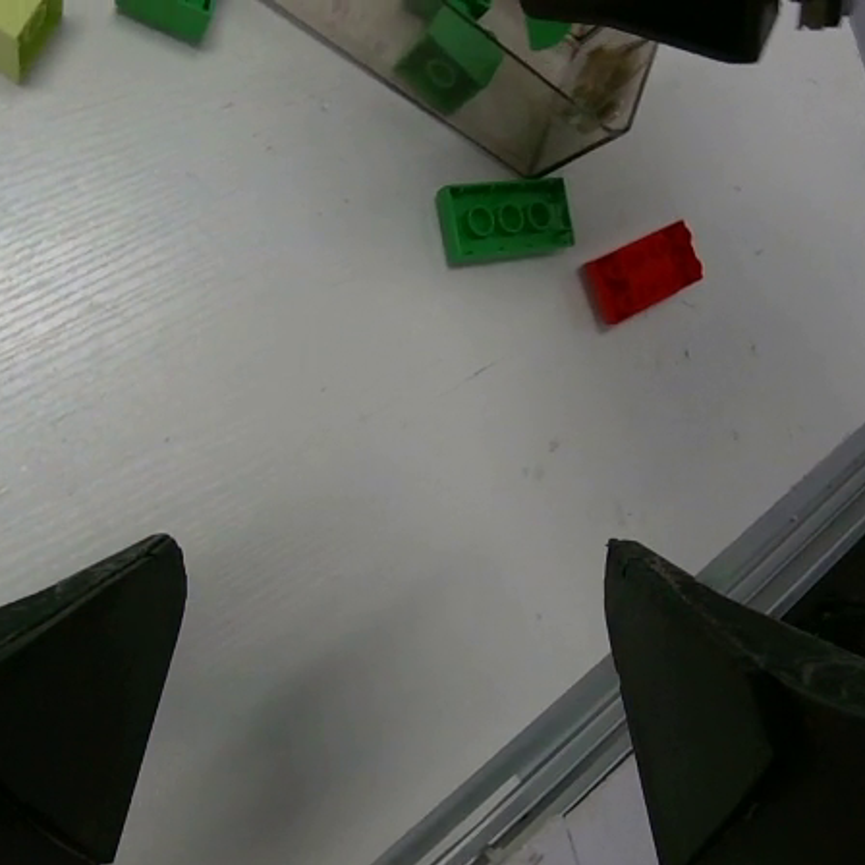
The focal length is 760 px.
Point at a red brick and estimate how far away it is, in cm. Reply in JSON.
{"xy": [640, 271], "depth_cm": 36.2}
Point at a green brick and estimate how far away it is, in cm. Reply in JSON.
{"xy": [504, 217], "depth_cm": 34.2}
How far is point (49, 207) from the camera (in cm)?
26.5
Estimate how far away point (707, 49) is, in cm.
20.7
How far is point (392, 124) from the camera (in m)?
0.32
